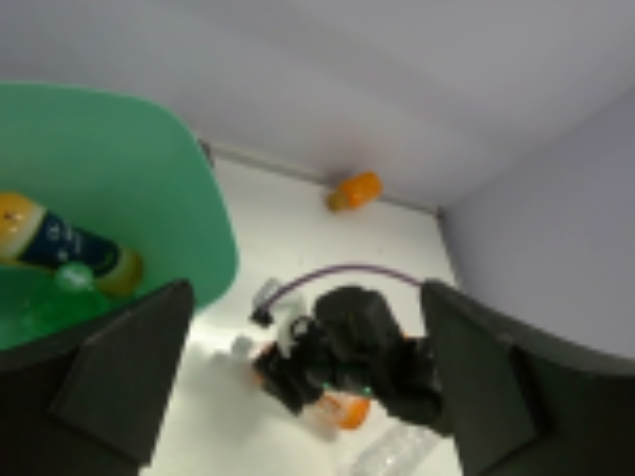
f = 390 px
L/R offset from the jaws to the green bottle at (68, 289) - left: 218 millimeters
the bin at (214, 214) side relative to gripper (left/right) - left
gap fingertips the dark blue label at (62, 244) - 330 millimeters
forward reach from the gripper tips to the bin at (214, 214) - 161 millimeters
